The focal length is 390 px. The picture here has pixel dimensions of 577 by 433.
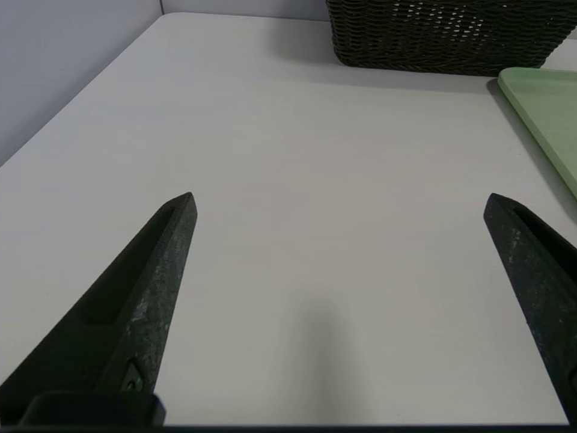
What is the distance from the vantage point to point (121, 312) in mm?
77

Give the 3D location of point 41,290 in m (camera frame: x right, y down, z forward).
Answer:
(-0.135, 0.040, 0.216)

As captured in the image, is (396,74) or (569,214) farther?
(396,74)

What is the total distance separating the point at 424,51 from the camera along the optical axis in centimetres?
41.9

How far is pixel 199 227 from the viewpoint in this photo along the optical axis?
0.254 meters

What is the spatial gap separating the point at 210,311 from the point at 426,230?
0.147 meters

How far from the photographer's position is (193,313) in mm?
207

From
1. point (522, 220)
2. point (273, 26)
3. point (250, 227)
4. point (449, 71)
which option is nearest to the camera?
point (522, 220)

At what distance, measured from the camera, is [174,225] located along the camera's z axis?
104 mm

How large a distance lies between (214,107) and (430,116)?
0.206 meters

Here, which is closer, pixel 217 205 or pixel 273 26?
pixel 217 205

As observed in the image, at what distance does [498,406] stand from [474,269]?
82 mm

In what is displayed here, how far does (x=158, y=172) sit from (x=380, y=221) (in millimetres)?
167

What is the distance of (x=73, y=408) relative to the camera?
59mm

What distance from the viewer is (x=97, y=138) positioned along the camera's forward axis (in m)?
0.328

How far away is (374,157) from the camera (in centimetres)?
31.3

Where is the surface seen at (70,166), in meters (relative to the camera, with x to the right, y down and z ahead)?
(-0.164, -0.037, 0.298)

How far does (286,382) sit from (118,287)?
120mm

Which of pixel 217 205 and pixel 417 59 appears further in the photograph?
pixel 417 59

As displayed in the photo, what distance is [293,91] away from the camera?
0.396m

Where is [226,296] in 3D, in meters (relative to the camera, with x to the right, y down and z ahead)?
(-0.034, 0.044, 0.215)

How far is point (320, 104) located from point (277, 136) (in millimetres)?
71

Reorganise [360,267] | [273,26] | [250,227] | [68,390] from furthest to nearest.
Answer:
[273,26] > [250,227] > [360,267] > [68,390]
